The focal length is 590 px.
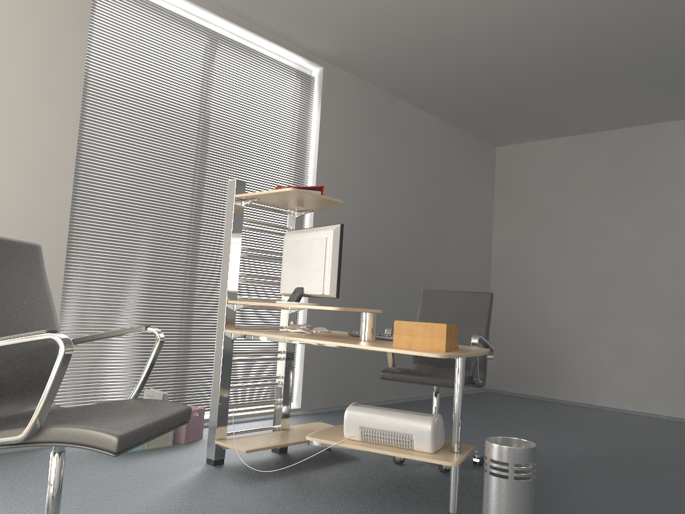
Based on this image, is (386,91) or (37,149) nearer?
(37,149)

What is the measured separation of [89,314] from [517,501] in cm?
265

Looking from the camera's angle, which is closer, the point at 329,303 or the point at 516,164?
the point at 329,303

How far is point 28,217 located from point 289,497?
6.84 feet

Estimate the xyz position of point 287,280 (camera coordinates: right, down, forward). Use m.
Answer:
(-0.30, 0.13, 3.26)

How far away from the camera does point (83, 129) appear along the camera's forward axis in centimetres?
362

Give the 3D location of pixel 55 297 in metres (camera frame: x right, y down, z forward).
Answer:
(-1.65, 0.23, 3.41)

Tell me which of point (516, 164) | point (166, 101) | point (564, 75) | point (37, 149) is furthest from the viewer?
point (516, 164)

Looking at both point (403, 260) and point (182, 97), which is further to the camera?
point (403, 260)

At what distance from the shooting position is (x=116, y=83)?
12.4 ft

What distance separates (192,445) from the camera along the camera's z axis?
142 inches

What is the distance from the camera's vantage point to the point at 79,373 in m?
3.58

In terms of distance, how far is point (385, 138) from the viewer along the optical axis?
5720 millimetres

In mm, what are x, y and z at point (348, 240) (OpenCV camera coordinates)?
(57, -147, 5307)

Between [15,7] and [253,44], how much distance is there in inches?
72.0

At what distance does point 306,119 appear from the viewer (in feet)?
16.5

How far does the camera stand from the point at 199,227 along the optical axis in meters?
4.22

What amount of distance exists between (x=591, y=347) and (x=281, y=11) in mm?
4638

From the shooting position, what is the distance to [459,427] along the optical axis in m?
2.63

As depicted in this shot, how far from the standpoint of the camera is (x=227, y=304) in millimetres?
3259

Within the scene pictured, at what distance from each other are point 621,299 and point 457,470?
4.35m

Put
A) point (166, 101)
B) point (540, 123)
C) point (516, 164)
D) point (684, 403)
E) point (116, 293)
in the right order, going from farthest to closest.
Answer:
point (516, 164), point (540, 123), point (684, 403), point (166, 101), point (116, 293)

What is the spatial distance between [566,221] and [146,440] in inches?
235
